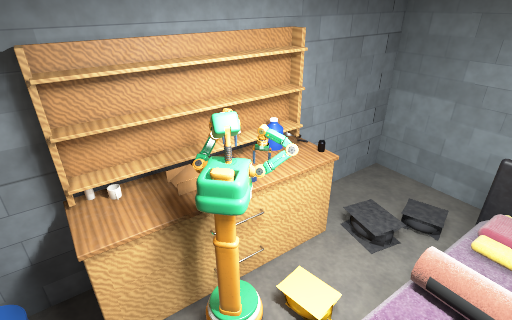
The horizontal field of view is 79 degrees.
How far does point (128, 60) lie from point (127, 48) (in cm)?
7.5

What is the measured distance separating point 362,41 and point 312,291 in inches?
101.65

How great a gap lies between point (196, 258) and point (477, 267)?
1.952m

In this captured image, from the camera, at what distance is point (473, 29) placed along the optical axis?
3072 millimetres

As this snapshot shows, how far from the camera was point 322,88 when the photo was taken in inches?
127.69

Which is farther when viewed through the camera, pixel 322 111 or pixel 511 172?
pixel 322 111

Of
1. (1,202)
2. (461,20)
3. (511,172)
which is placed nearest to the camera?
(1,202)

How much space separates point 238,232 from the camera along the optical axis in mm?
2412

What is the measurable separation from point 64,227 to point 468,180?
400.5cm

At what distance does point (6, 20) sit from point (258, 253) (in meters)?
2.292

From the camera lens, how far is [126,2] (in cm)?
193.3

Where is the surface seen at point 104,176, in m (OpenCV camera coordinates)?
(-1.038, 0.113, 2.117)

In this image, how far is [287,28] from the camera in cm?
266.8

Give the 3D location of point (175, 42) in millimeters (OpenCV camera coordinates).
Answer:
(-565, -825, 2168)

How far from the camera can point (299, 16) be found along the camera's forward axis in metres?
2.729

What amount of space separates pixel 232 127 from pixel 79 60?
1.063 metres

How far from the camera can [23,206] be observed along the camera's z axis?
203.2 centimetres

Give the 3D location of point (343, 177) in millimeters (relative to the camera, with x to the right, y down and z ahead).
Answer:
(1165, 233, 4112)

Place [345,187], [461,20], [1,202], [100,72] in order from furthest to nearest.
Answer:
1. [345,187]
2. [461,20]
3. [1,202]
4. [100,72]

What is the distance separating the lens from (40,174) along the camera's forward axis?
2018 millimetres

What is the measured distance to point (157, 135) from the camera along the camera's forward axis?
7.714ft

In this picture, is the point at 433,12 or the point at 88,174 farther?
the point at 433,12
